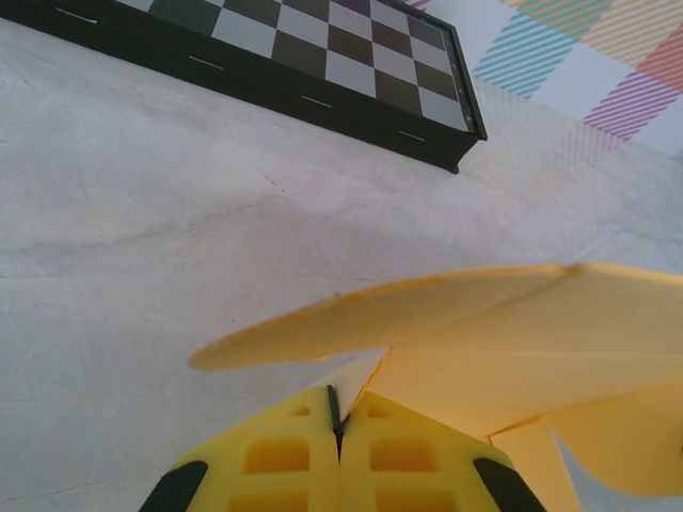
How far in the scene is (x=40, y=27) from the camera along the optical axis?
0.871ft

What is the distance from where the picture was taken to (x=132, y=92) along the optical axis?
27.3cm

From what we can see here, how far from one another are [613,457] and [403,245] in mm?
166

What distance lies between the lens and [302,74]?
0.290m

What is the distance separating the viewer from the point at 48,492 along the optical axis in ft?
0.500

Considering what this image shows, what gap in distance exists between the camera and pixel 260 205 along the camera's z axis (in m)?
0.263

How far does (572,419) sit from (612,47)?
47.2 cm

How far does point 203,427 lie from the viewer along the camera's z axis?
0.602 ft

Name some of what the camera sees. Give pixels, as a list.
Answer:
- paper box (534, 331)

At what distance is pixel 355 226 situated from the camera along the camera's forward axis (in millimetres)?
285

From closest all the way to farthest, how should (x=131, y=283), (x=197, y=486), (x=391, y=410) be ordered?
(x=197, y=486), (x=391, y=410), (x=131, y=283)

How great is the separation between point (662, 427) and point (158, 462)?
0.651 ft

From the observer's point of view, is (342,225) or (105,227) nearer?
(105,227)

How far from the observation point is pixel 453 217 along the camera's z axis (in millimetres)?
332

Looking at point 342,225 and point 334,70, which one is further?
point 334,70

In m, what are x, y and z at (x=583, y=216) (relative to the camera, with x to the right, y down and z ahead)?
(0.247, -0.041, 0.414)

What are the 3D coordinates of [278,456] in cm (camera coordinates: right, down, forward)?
(-1.0, 3.3, 6.9)

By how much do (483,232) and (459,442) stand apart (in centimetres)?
29.3
